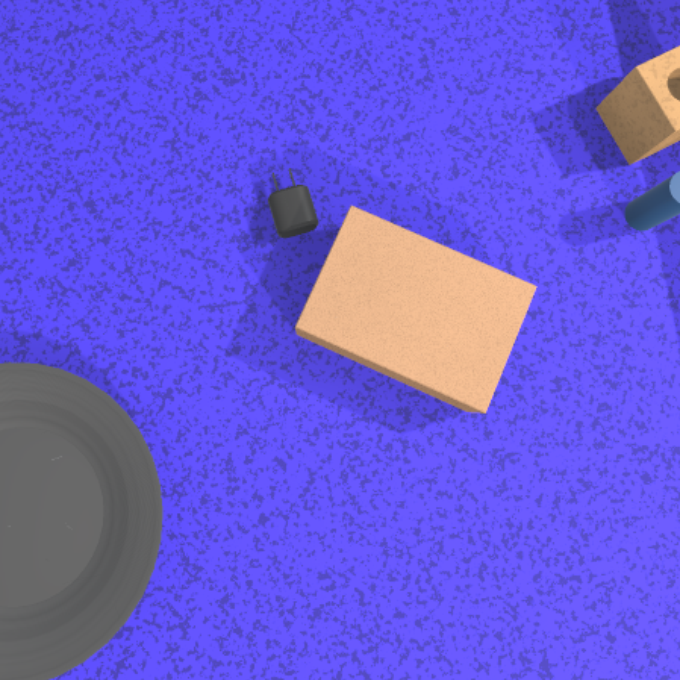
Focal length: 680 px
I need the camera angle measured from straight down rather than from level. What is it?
~5 deg

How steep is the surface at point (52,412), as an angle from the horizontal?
~22 deg

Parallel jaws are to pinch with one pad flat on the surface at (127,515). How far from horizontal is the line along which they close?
~66 deg

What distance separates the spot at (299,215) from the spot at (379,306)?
~9.1 centimeters

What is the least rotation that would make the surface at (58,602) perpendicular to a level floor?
~70 deg

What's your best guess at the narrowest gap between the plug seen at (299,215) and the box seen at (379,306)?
~1.9 centimeters

